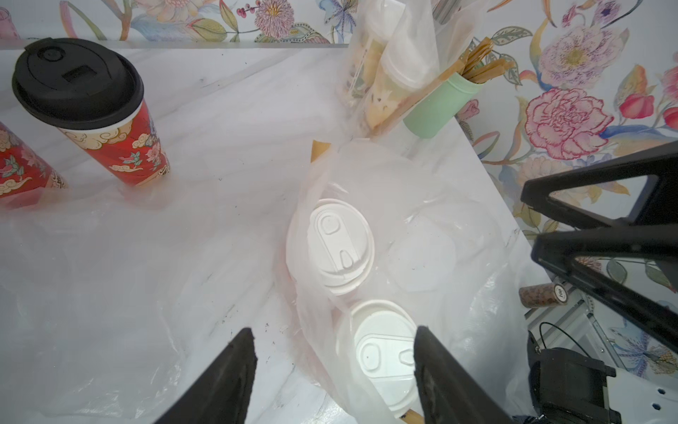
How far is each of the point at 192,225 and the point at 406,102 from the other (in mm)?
388

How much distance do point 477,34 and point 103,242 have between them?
87.2 cm

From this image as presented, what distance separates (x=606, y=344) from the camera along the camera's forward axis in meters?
0.528

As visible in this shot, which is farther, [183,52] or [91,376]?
[183,52]

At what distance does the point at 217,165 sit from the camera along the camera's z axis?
1.318 ft

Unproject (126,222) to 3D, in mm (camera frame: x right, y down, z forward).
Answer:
(-294, 20, 333)

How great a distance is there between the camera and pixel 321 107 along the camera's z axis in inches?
20.35

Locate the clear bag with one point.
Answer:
[422, 184]

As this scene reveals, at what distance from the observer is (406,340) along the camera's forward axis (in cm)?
18.8

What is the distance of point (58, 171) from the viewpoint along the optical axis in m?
0.330

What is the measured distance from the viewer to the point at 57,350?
0.269 m

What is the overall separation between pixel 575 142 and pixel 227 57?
750mm

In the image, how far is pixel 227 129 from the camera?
0.432 meters

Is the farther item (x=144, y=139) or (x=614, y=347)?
(x=614, y=347)

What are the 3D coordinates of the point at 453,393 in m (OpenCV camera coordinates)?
(0.032, 0.048, 0.065)

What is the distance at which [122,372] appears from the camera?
27.9 centimetres

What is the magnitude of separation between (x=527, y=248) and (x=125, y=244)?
774mm

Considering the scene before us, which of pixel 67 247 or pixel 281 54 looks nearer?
pixel 67 247
